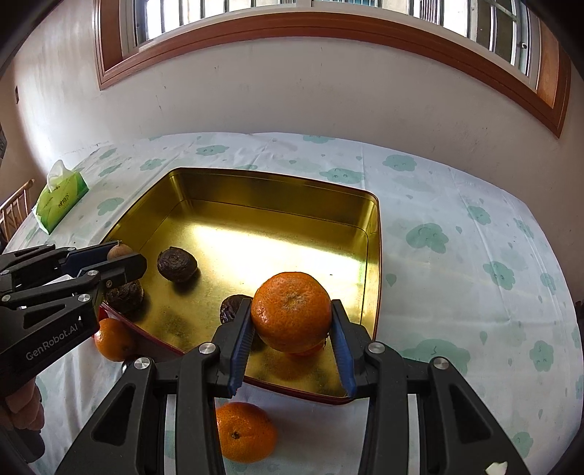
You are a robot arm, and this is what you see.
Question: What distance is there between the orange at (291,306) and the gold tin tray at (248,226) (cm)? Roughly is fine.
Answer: 15 cm

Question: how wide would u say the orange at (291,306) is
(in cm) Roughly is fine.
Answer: 4 cm

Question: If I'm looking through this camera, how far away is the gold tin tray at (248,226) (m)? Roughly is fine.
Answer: 0.24 m

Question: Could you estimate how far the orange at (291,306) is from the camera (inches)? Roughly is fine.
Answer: 4 in

